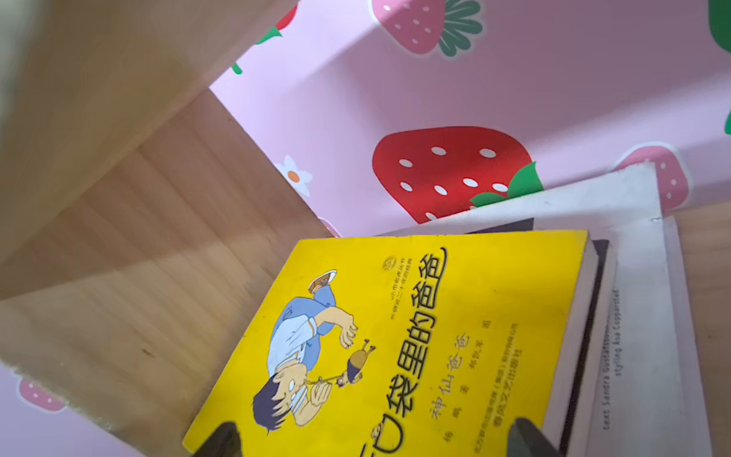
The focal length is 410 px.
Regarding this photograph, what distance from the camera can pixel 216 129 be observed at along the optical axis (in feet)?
1.082

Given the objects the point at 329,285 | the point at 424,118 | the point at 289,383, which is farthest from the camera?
the point at 424,118

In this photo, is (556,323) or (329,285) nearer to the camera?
(556,323)

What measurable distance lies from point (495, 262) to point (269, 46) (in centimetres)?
33.4

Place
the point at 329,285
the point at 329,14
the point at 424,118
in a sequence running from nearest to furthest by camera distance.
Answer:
the point at 329,285, the point at 329,14, the point at 424,118

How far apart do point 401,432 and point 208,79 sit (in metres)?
0.176

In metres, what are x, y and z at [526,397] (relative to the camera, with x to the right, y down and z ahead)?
(0.068, 0.066, 0.170)

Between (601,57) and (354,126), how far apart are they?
242 mm

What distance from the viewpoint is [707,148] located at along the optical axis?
0.304 m

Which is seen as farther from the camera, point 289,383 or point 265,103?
point 265,103

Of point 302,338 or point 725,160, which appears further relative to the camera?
point 725,160

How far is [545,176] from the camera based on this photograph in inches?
15.12

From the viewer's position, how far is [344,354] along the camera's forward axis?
0.763 ft

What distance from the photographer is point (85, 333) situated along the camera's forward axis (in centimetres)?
24.1

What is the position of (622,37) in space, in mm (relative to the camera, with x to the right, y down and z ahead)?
(185, -129, 281)

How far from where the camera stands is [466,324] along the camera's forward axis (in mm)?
202

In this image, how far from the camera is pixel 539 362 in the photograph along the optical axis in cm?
17.5

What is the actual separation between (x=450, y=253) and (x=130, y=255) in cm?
20.4

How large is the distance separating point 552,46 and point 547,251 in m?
0.184

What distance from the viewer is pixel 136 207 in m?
0.273

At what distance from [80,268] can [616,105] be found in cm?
39.0

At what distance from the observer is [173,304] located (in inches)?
11.02

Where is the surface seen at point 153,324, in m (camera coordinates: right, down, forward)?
(-0.136, 0.058, 0.268)
